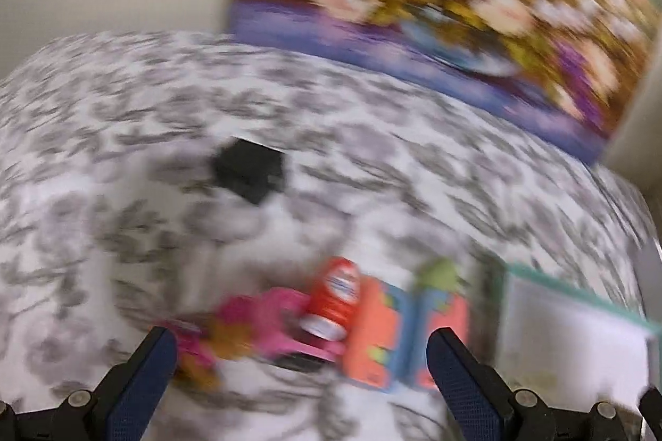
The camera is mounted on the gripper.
Suppose the black charger cube near (249, 168) got nudged directly toward the flower painting. Would it move to the left or right in the image? -> Right.
Would rotating the camera to the left push the flower painting further from the centre of view? -> Yes.
